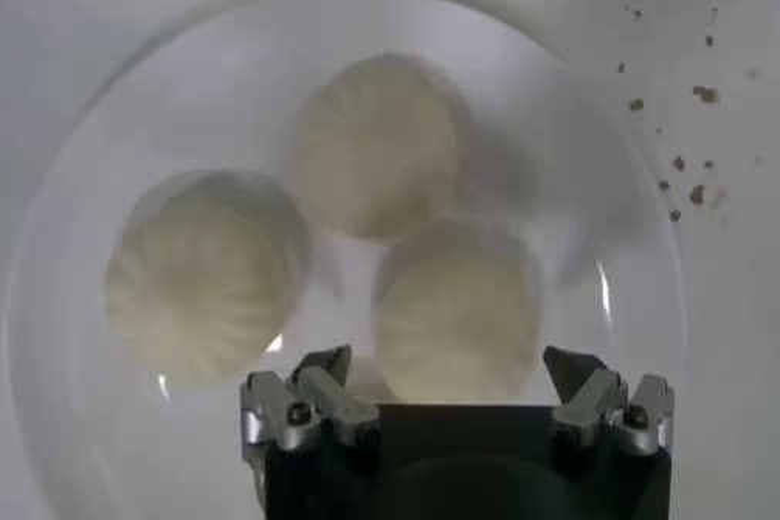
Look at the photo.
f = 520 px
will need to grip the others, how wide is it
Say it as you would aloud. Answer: eight centimetres
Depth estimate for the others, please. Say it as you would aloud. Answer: twenty-two centimetres
